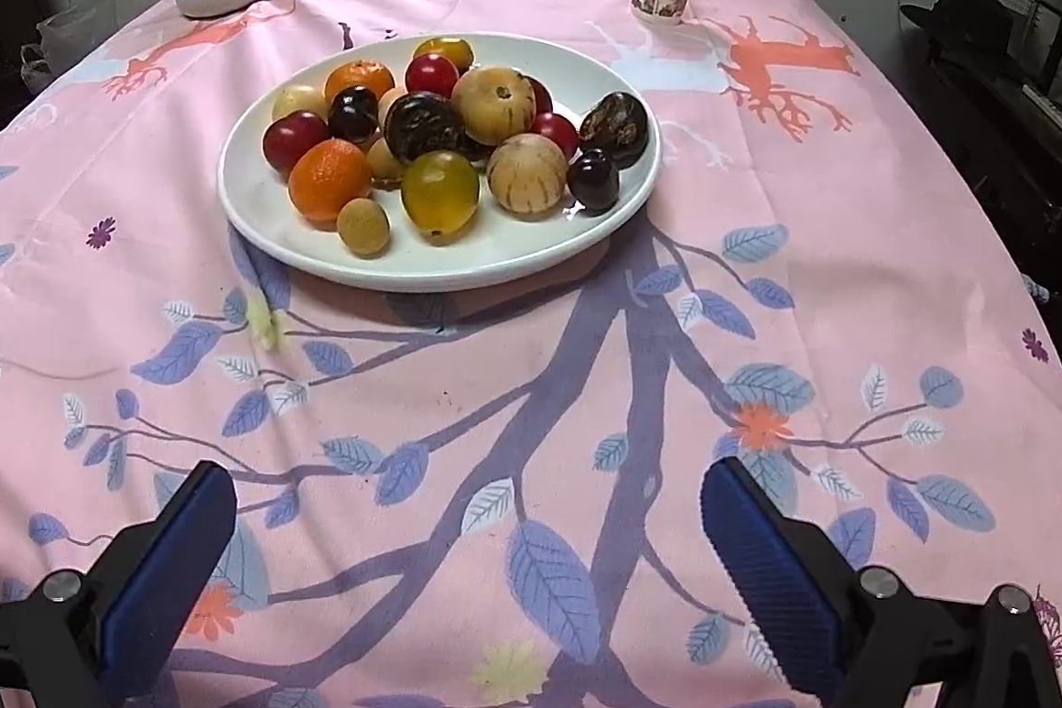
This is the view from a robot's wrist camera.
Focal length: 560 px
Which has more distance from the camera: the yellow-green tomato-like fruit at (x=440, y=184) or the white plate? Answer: I think the white plate.
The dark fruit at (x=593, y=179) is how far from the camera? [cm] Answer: The depth is 27.2 centimeters.
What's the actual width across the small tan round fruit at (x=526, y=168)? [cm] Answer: Around 4.0 centimeters, I'd say.
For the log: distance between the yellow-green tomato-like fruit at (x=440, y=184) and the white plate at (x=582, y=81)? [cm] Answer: Just about 15.8 centimeters.
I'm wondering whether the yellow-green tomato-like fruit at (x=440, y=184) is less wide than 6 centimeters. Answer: yes
